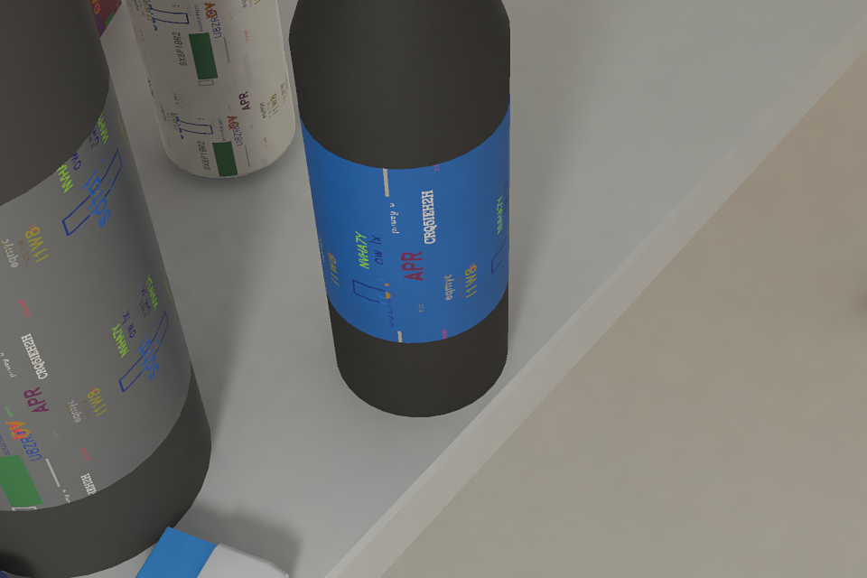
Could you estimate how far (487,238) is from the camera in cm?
40.0

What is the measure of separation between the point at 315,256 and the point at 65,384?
16.1cm

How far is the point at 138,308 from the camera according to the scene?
364mm

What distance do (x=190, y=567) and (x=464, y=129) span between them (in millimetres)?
158

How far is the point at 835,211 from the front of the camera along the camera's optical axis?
5.115 ft

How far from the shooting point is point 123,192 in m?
0.342

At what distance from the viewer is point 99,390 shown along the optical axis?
36.3 cm

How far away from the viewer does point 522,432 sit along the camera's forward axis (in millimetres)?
1376

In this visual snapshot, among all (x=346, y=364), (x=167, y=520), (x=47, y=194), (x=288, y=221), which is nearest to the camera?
(x=47, y=194)

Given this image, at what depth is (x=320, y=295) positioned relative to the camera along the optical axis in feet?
1.601

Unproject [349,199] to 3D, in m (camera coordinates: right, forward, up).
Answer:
(-0.023, 0.379, 0.025)

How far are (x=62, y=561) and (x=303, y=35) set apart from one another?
0.177 m

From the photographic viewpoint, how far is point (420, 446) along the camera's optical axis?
1.456 feet

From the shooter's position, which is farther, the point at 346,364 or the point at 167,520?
the point at 346,364

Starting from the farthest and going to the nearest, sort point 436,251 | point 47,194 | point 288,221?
1. point 288,221
2. point 436,251
3. point 47,194

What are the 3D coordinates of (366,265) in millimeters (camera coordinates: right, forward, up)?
(-20, 398, 7)

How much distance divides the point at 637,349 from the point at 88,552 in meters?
1.080

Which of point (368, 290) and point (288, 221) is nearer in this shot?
point (368, 290)

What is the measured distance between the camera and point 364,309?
0.415 m

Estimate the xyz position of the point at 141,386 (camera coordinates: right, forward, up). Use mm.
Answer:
(-82, 378, -27)

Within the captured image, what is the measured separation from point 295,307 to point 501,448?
900mm

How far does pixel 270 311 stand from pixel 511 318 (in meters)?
0.086
